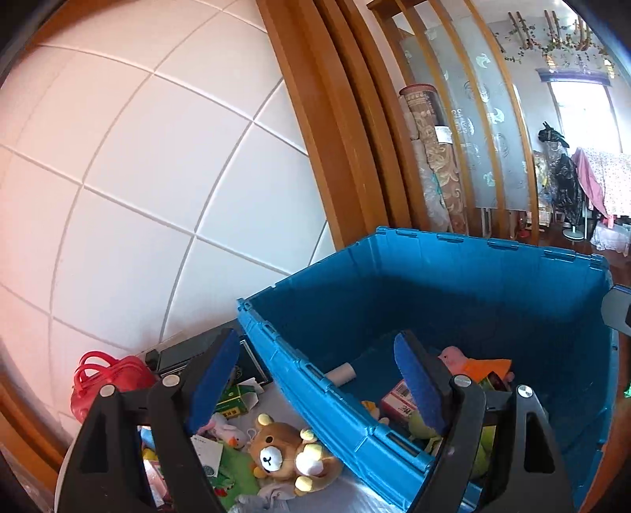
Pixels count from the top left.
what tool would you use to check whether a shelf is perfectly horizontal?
a spirit level
Taking depth into account, what's the distance between the white tiled wall seen at x=138, y=178 and the surface at x=270, y=256? Tell me briefly.
Around 20.0 inches.
What's the camera-distance offset of the surface at x=401, y=130 beyond the surface at x=198, y=410? Tell me briefly.
Approximately 31.0 inches.
How far away does the white tiled wall seen at x=138, y=178 sit from the point where this was shot? Tell me briefly.
Maybe 21.1 inches.
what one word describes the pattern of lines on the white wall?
diamond
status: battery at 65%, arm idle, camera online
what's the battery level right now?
65%
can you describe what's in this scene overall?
a gripper with two dark arms and blue pads is reaching over a blue plastic bin with a few toys inside. more plush toys and small items, plus a red bag-like thing, sit on the left by a white wall. behind the bin there's wooden framing and a brighter room with a window.
Depth check: which is nearer the camera, the surface at x=213, y=311 or the surface at x=187, y=168? Tell me briefly.
The surface at x=187, y=168 is closest.
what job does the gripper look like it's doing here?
probably sorting toys with a bin
